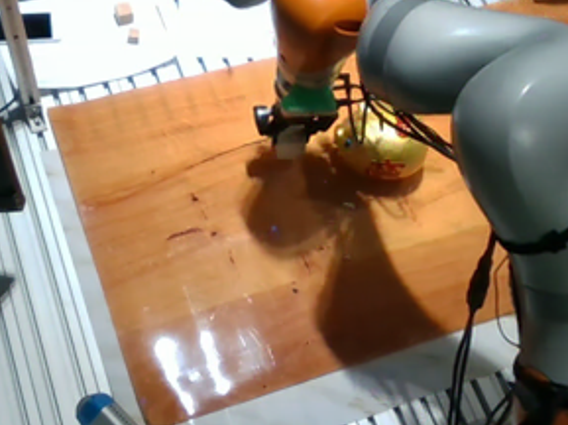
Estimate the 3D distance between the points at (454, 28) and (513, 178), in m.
0.21
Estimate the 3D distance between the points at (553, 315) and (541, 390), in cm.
8.5
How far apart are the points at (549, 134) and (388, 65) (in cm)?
23.4
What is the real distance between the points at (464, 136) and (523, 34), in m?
0.16
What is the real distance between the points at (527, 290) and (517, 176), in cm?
16.2
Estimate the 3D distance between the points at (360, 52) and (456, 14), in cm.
11.9
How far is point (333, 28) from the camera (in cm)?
112.2
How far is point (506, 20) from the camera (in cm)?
95.5
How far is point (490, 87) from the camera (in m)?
0.85
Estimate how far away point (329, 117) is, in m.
1.45
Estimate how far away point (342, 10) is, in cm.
111.6
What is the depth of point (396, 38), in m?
0.99
